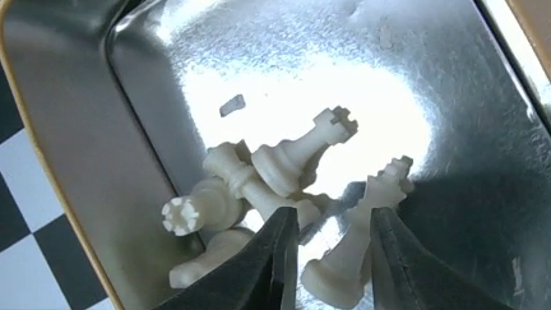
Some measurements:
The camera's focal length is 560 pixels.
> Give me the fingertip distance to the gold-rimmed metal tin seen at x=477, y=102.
about 2.1 inches
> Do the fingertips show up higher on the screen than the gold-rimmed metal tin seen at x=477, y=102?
no
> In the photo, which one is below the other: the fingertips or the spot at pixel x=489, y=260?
the spot at pixel x=489, y=260
